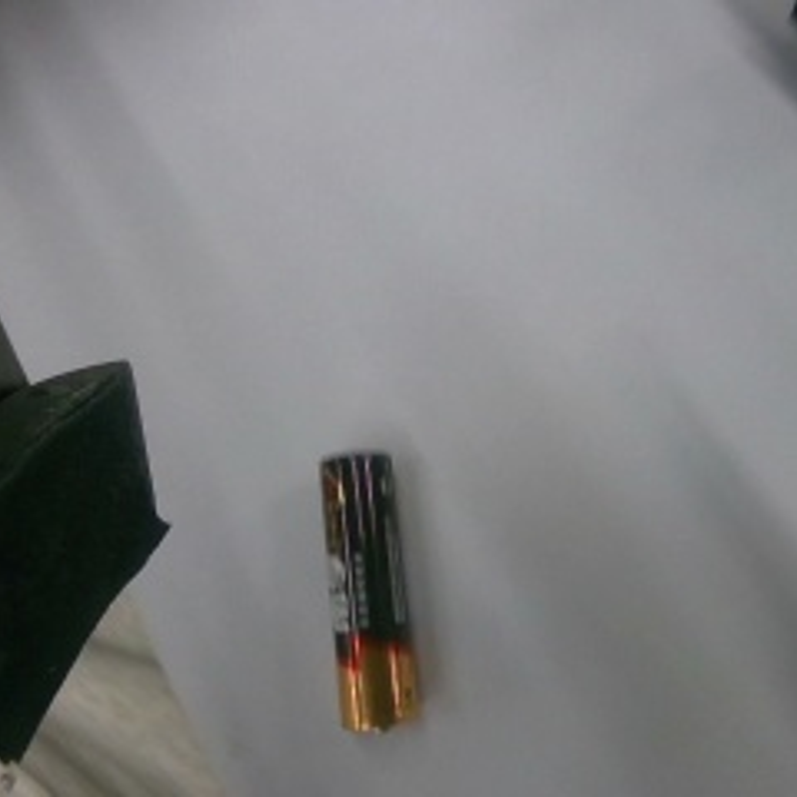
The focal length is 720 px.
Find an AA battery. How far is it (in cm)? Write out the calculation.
Location: (370, 589)
Endpoints: (357, 452), (382, 727)
Size in pixels = √((382 - 357)² + (727 - 452)²) = 276 px
True size ≈ 5.0 cm
Depth = focal length · true size / size in pixels = 720 · 5.0 / 276 = 13.0 cm
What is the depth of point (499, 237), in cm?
15.3
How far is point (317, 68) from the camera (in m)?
0.173
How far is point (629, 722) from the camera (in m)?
0.127
